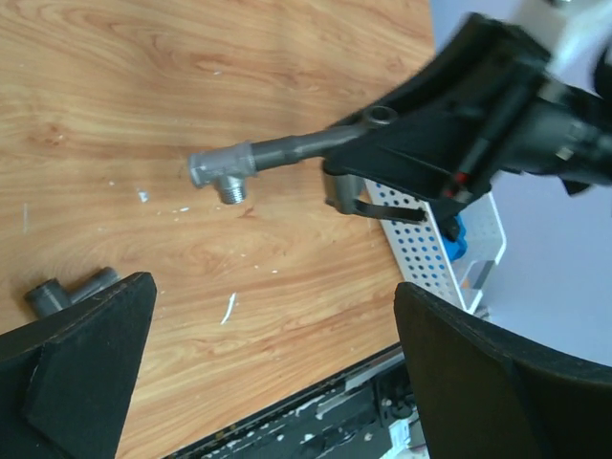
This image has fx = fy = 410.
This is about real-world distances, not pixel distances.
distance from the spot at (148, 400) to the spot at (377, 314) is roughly 0.338 meters
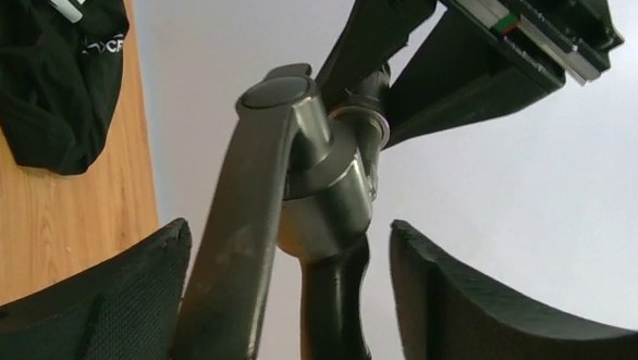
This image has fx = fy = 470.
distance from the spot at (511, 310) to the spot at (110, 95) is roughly 0.497 meters
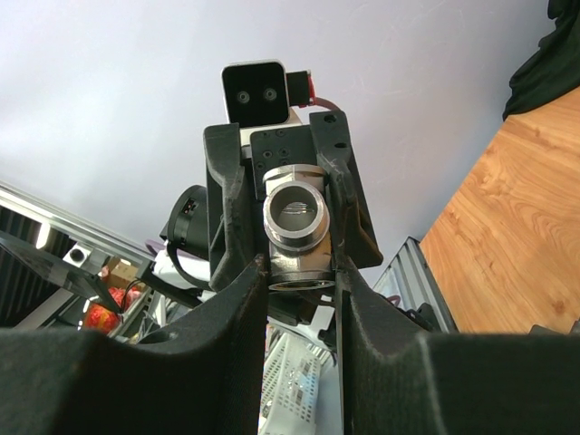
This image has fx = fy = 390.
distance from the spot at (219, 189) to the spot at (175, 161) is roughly 0.573 meters
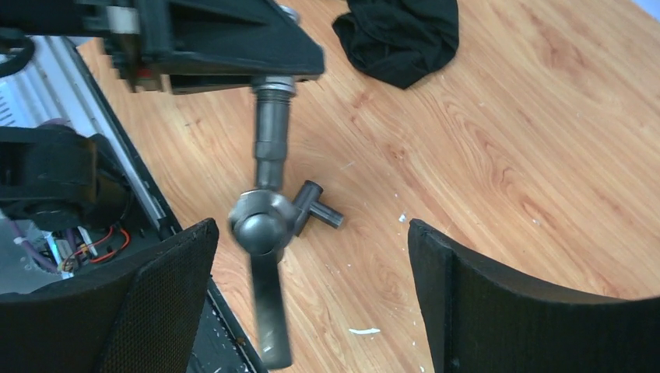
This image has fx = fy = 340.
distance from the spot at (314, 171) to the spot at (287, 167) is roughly 0.035 meters
